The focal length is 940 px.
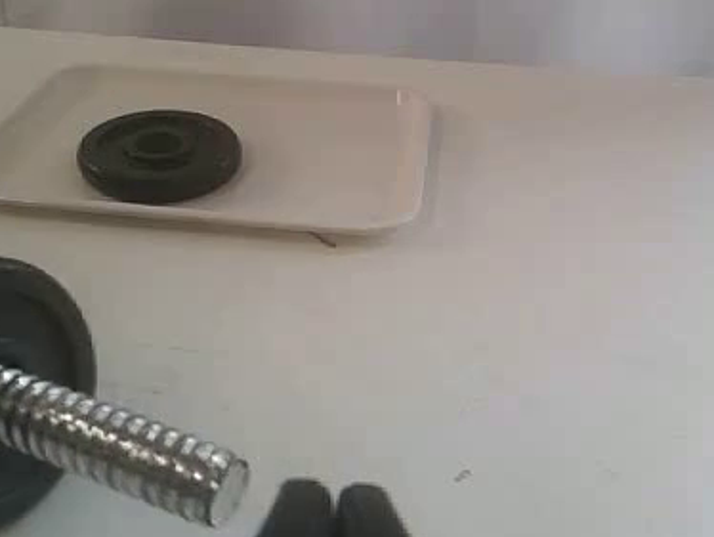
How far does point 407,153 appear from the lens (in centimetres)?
56.4

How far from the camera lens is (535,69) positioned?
683 mm

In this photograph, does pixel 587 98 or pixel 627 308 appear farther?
pixel 587 98

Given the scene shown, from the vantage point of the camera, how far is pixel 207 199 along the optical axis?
20.31 inches

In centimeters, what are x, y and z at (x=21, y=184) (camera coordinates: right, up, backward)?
(-18.8, 4.7, -52.7)

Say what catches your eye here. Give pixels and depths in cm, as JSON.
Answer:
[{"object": "tray", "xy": [384, 163], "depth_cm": 55.5}, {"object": "black plate", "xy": [159, 157], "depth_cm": 52.6}]

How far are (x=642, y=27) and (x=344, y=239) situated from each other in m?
0.34

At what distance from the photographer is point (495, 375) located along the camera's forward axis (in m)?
0.39

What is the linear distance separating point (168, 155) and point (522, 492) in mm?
290

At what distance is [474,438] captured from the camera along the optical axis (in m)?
0.36

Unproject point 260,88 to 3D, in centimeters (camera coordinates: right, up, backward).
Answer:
(-6.6, 12.2, -64.4)

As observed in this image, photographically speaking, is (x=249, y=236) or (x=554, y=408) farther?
(x=249, y=236)

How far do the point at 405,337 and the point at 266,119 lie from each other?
0.24 m

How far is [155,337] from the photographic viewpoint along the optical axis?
16.12 inches

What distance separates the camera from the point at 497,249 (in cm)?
47.5

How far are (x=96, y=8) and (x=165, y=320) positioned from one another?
0.42 metres

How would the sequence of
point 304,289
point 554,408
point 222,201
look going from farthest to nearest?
point 222,201
point 304,289
point 554,408

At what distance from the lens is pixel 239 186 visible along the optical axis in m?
0.53
